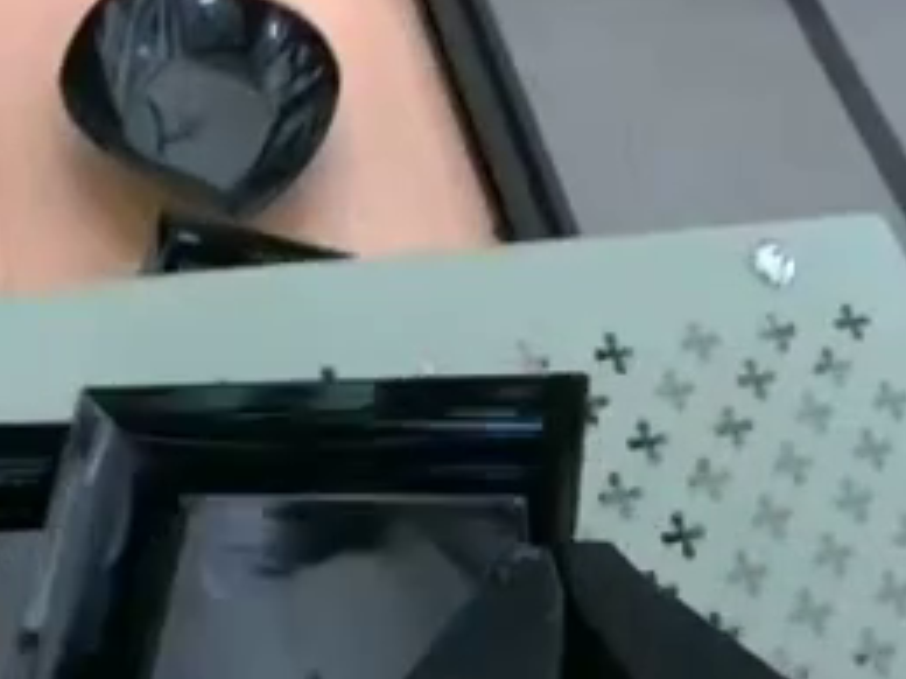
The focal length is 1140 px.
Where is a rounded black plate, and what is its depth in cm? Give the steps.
Location: (204, 82)
Edges: (95, 8), (313, 159)
Span in pixels = √((313 - 95)² + (159 - 8)²) = 265 px
Real span ≈ 8.3 cm
Depth = focal length · real span / span in pixels = 1140 · 8.3 / 265 = 35.7 cm
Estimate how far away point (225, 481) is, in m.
0.133
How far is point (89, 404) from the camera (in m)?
0.127
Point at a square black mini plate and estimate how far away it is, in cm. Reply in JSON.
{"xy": [327, 638], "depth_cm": 12.8}
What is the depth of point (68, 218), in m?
0.354
